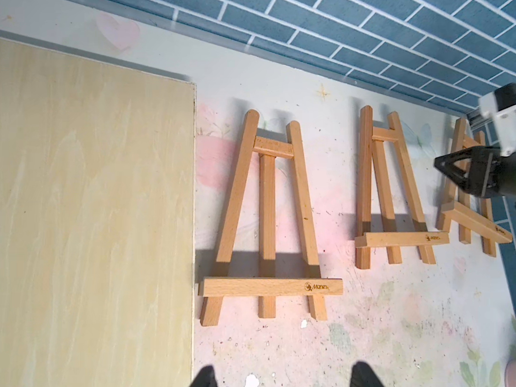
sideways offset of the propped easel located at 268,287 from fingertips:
left by 0.02 m
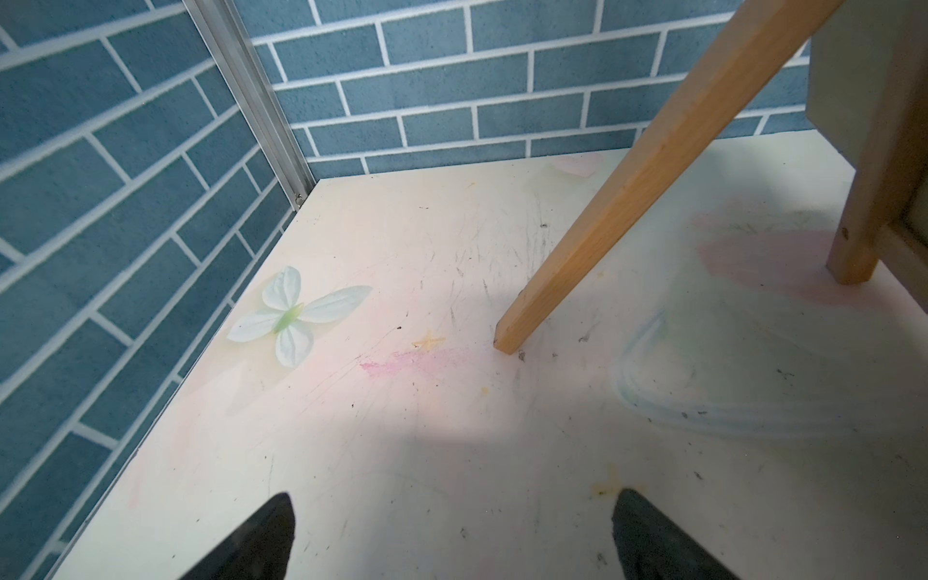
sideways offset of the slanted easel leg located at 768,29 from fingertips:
right by 0.08 m
